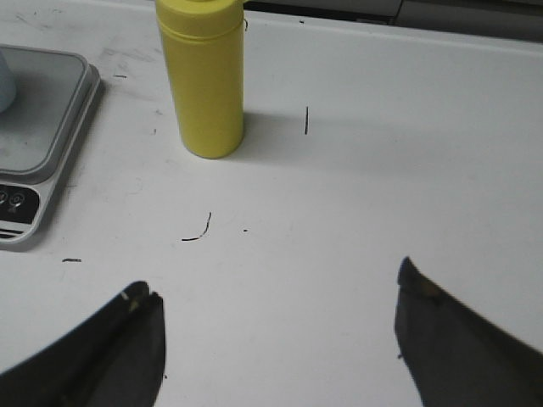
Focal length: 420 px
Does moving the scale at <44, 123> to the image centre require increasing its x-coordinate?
yes
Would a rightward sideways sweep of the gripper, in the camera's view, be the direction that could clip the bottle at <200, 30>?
no
